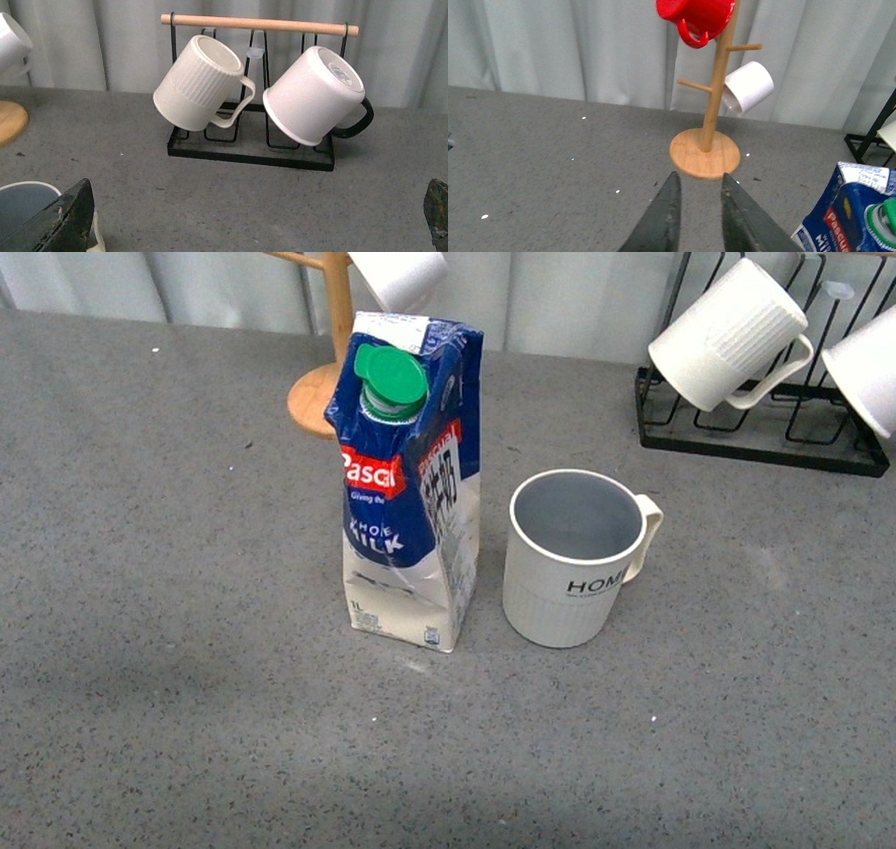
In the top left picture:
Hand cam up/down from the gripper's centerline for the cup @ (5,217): down
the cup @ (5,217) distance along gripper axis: 19.1 cm
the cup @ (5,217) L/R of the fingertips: left
